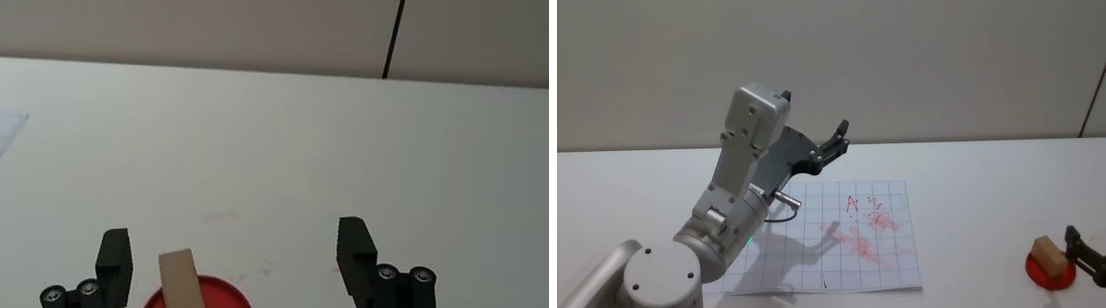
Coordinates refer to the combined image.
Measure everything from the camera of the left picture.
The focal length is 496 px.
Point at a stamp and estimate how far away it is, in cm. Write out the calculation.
Location: (181, 287)
Endpoints: (165, 303), (203, 296)
Span in pixels = √((203 - 165)² + (303 - 296)²) = 39 px
Actual span ≈ 1.9 cm
Depth = focal length · actual span / span in pixels = 496 · 1.9 / 39 = 24.2 cm
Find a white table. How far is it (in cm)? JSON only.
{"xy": [474, 187], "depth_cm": 36.7}
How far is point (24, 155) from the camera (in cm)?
37.6
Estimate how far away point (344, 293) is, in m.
0.294
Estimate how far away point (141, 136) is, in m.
0.398
